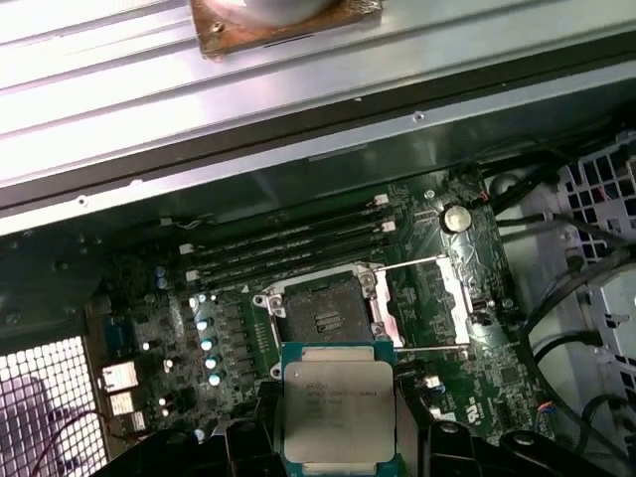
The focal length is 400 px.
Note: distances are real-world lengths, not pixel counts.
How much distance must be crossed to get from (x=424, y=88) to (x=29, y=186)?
0.531ft

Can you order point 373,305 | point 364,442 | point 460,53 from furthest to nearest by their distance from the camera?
point 460,53, point 373,305, point 364,442

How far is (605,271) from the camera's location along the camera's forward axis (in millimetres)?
226

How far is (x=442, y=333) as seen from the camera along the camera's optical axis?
29.6cm

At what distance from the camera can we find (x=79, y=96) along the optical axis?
33.2 cm

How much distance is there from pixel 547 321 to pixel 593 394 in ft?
0.214

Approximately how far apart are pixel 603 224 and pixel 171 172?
0.288 m

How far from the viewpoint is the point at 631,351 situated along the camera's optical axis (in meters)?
0.213

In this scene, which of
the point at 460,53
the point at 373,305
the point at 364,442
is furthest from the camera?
the point at 460,53

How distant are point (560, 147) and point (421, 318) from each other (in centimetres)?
17.1

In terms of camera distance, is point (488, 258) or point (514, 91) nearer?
point (514, 91)

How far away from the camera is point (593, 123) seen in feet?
0.916

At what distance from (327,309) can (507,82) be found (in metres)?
0.192

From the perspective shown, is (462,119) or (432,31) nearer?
(462,119)

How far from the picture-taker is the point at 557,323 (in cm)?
30.8

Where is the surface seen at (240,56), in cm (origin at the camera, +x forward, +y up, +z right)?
(33.3, 15.8, -6.4)

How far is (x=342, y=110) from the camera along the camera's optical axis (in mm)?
154

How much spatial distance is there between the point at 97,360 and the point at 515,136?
12.74 inches

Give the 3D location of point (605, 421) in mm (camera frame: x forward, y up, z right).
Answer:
(303, -139, 225)

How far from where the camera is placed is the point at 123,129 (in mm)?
329

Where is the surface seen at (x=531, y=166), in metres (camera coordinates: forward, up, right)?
(0.319, 0.062, 0.175)

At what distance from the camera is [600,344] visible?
0.983 ft

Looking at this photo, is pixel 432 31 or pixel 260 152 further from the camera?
pixel 432 31
